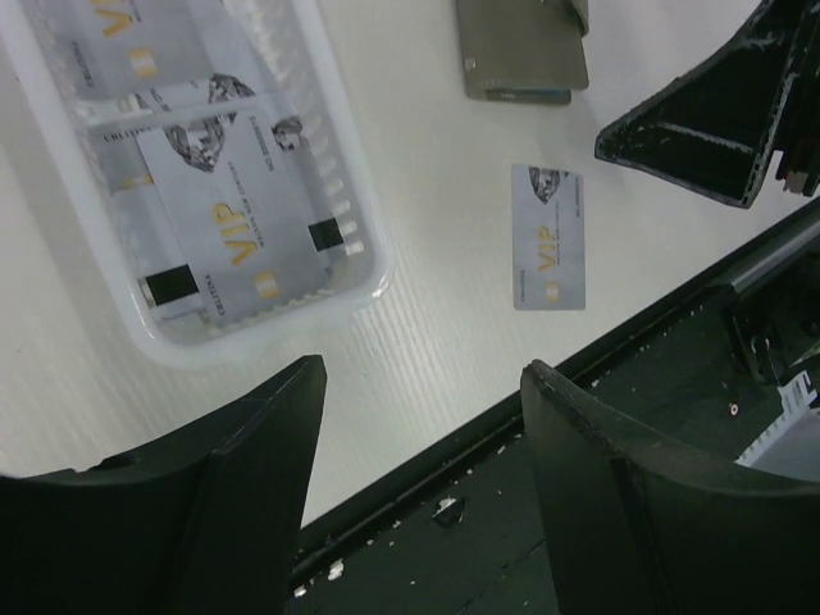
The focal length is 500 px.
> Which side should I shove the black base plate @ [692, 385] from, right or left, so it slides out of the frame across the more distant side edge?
right
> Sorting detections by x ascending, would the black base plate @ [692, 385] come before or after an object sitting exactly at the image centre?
after
